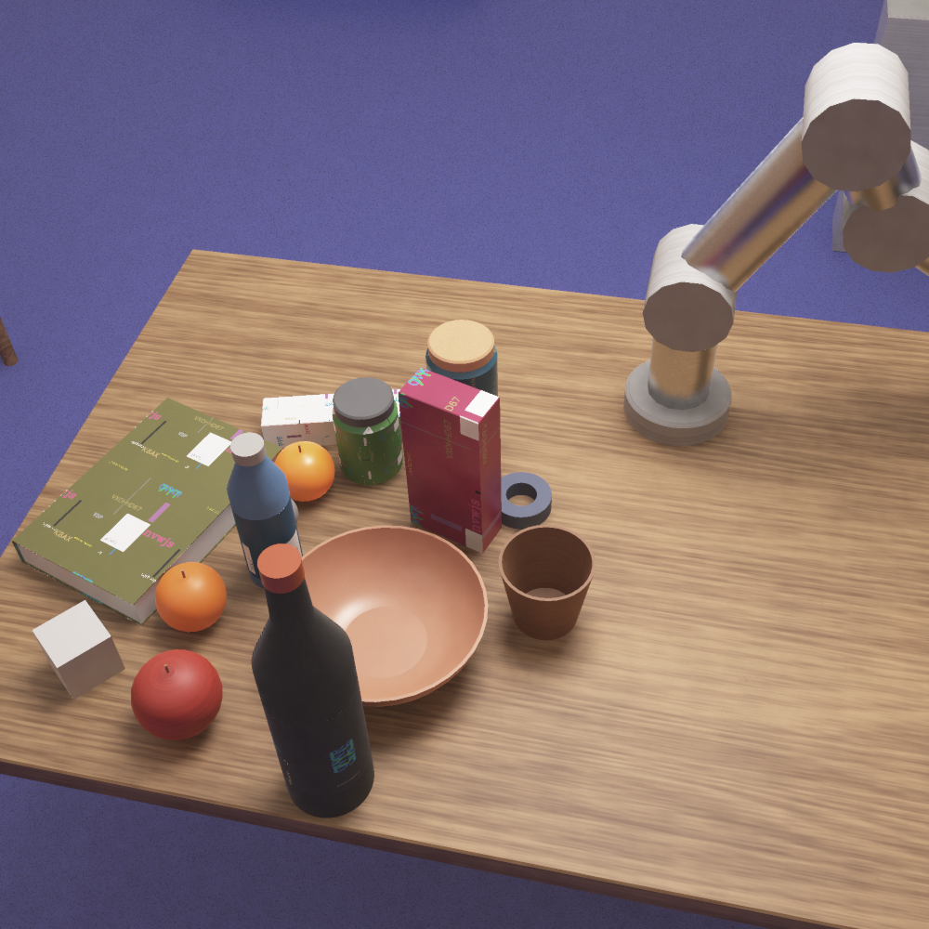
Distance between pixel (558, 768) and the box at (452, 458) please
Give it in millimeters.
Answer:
approx. 297 millimeters
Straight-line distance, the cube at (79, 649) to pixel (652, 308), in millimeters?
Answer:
approx. 628 millimeters
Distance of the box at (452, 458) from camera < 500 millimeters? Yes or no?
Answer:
no
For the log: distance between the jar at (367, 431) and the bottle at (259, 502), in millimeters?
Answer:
approx. 164 millimeters
